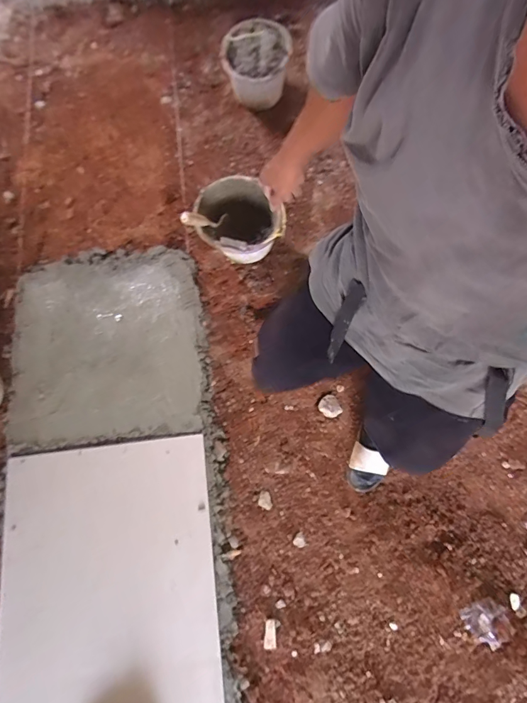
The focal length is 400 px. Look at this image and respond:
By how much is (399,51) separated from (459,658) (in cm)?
140.4

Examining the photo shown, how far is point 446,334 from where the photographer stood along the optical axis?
1.273 ft

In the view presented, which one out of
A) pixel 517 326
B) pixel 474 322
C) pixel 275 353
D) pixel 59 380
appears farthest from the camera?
pixel 59 380

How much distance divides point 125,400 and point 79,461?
0.730ft

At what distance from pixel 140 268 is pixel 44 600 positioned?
1040 mm

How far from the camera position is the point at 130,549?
1139mm

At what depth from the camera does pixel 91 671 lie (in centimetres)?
105.9

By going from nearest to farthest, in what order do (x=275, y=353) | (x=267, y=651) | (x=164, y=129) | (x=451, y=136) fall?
(x=451, y=136) < (x=275, y=353) < (x=267, y=651) < (x=164, y=129)

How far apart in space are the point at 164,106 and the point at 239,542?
1.645 meters

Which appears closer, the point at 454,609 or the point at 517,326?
the point at 517,326

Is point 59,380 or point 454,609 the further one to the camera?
point 59,380

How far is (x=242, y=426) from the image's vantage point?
50.53 inches

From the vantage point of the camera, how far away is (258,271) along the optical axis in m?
1.426

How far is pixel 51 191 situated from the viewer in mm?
1524

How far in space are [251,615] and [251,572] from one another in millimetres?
108

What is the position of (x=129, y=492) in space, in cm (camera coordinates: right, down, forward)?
(-40.2, 42.1, 119.0)

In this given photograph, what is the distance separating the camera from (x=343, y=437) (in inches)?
49.58

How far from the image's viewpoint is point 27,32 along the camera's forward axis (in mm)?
1807

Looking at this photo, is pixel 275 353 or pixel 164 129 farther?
pixel 164 129

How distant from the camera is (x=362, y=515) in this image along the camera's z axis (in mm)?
1198

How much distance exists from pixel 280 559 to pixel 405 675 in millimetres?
443

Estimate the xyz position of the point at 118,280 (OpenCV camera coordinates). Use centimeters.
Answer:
(-50.6, -24.7, 138.8)

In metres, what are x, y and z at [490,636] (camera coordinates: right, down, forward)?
(0.621, 0.778, 1.084)
